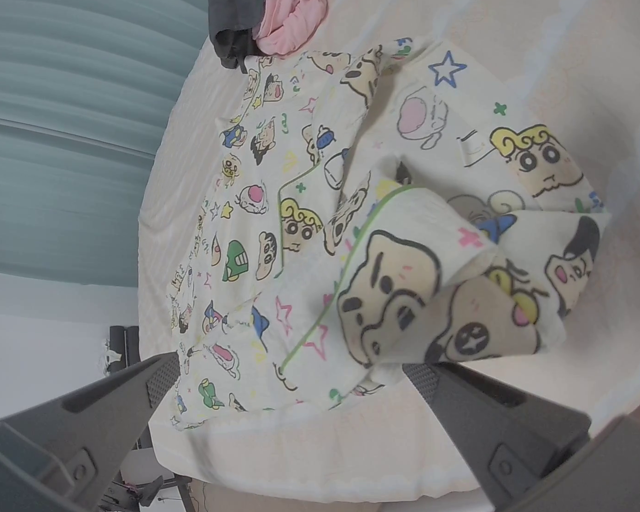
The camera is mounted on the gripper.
How far is point (x=352, y=401) from point (x=346, y=174)? Give it in m.
Answer:
0.163 metres.
So how far is point (x=434, y=226) from point (x=101, y=282)? Give it in m.
Answer:
2.851 metres.
Depth of point (x=352, y=401) from the viewer? Give it in m.
Answer:
0.156 metres.
delta depth point (x=171, y=274) vs point (x=346, y=174)? Give it in m.
Answer:
0.335 metres.
What's the as-the-crow-flies distance from point (x=301, y=345) to point (x=171, y=274)? Give it in m.
Answer:
0.508 metres.
Quick one: point (x=101, y=282) nearer the lens than point (x=355, y=441)? Answer yes or no.
Answer:
No.
Find the depth of point (x=434, y=226). Give it in m.
Answer:
0.073 metres.
